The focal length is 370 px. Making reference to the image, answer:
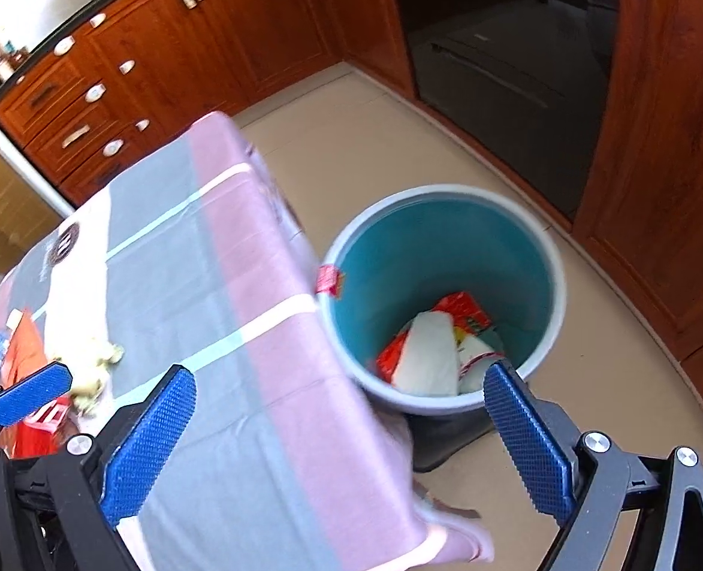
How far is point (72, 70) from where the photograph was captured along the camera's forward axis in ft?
2.633

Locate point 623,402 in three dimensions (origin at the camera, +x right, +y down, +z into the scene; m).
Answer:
(0.549, 0.245, 0.566)

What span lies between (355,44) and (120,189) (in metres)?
1.011

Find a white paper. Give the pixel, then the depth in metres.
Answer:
(427,359), 0.482 metres

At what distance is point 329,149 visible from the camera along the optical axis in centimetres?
113.6

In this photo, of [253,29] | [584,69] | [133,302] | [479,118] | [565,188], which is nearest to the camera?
[133,302]

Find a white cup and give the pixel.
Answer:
(479,363)

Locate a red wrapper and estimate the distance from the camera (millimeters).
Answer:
(467, 310), 534 millimeters

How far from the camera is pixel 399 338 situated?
52.5cm

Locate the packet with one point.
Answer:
(23, 353)

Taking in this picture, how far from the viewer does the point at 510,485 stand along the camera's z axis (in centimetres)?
57.2

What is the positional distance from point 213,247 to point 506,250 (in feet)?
1.029

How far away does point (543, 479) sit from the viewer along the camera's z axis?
69mm

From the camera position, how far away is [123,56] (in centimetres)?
87.5

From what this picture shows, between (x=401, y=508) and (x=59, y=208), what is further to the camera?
(x=59, y=208)

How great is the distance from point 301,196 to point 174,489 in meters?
0.930

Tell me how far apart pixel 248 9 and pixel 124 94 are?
52.4 cm

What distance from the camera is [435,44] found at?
71.6 cm

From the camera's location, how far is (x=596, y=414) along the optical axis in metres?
0.577

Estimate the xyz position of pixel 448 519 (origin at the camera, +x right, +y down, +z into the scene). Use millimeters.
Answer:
(100, 240, 312)

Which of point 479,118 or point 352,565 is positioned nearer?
point 352,565
